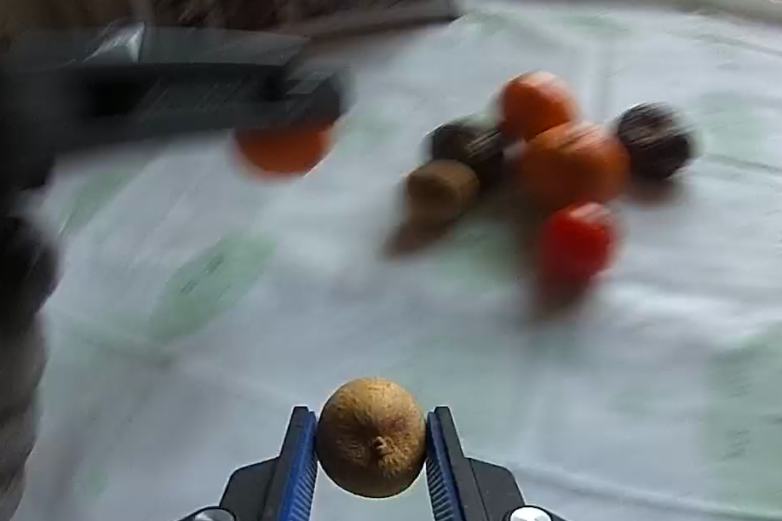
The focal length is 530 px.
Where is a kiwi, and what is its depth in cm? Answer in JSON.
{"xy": [370, 432], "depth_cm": 10.4}
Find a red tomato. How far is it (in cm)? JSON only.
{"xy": [577, 240], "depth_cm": 17.1}
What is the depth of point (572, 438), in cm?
14.1
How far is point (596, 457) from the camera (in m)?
0.135
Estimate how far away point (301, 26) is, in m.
0.418
